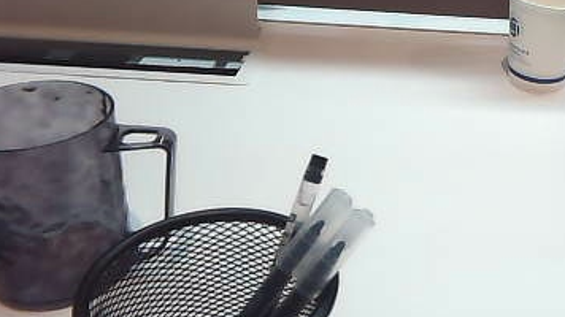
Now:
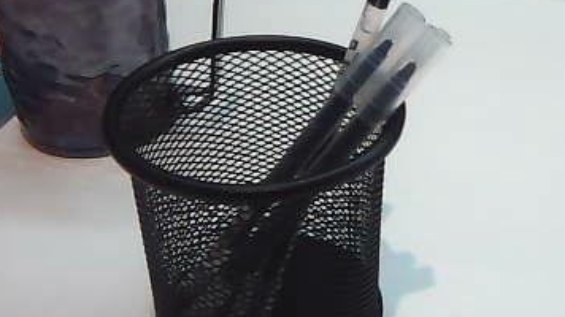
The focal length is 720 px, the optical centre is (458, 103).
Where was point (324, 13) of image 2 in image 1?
[271, 142]
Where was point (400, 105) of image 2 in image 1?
[334, 276]
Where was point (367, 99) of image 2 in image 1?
[304, 273]
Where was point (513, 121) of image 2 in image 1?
[447, 240]
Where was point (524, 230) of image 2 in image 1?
out of view
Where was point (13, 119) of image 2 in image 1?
out of view
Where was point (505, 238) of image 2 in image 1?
out of view
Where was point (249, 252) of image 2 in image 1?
out of view
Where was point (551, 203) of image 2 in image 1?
out of view
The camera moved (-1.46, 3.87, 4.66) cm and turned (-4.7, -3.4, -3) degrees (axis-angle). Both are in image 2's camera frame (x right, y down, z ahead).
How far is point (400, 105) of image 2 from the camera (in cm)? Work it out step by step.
Match in image 1: (334, 276)
Lens distortion: small
With the camera's turn undone = (334, 276) rotated by (4.7, 3.4, 3) degrees = (372, 208)
Disparity in y = 208 - 105 = 103 px
Pixels from centre = 208 - 103 = 105 px
Depth = (focal length * move down - pixels from centre * move ahead) / disparity = (720 * 3.87 - 105 * 4.66) / 103 = (2786.4 - 489.3) / 103 = 2297.1 / 103 = 22.3 cm
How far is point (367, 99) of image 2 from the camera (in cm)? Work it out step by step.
Match in image 1: (304, 273)
Lens distortion: small
With the camera's turn undone = (304, 273) rotated by (4.7, 3.4, 3) degrees = (343, 203)
Disparity in y = 203 - 99 = 104 px
Pixels from centre = 203 - 103 = 100 px
Depth = (focal length * move down - pixels from centre * move ahead) / disparity = (720 * 3.87 - 100 * 4.66) / 104 = (2786.4 - 466) / 104 = 2320.4 / 104 = 22.3 cm
